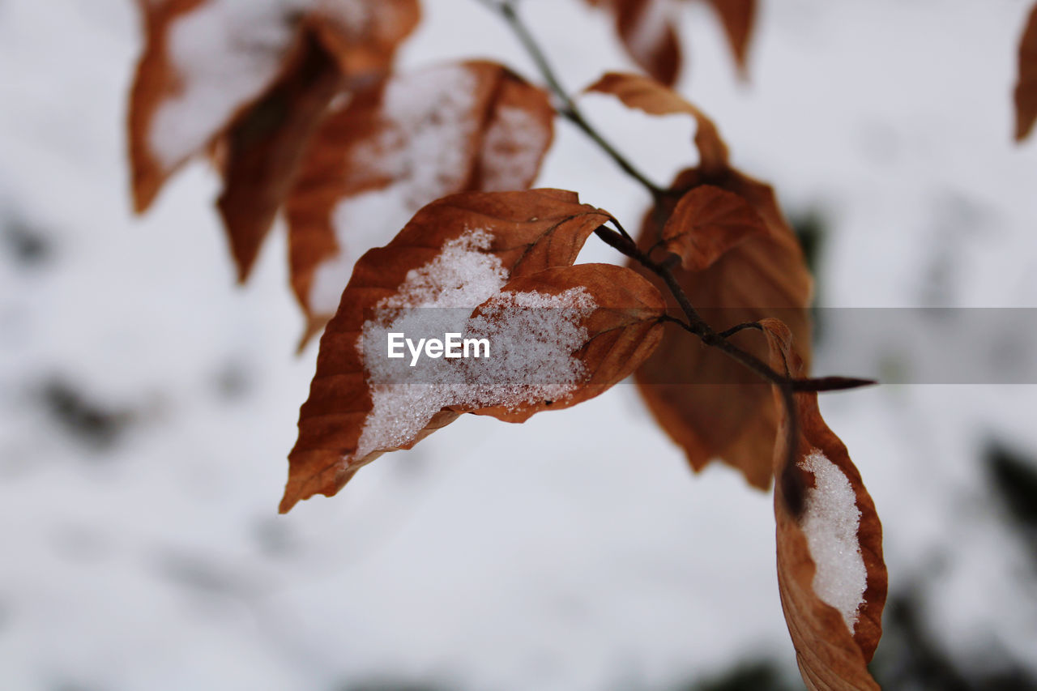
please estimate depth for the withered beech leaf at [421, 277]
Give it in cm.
12.8 cm

